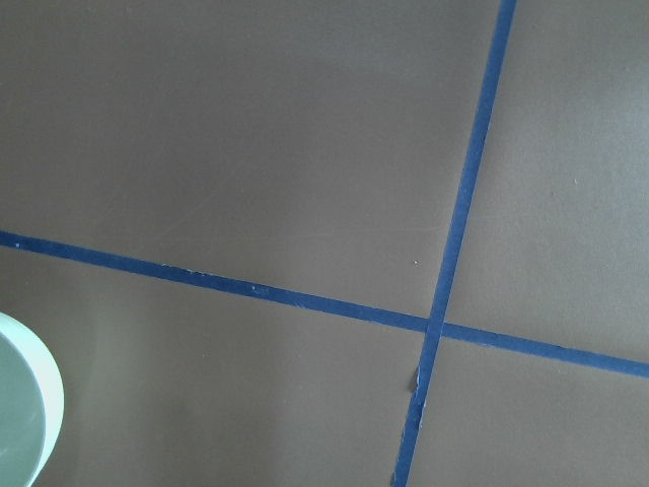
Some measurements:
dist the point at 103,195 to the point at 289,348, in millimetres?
about 162 mm
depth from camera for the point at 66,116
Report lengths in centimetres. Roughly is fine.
about 31 cm
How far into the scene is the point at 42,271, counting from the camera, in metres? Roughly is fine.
about 0.32 m
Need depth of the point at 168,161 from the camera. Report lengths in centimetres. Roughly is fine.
about 31 cm
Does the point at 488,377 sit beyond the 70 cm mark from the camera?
nope
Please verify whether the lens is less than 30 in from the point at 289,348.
yep
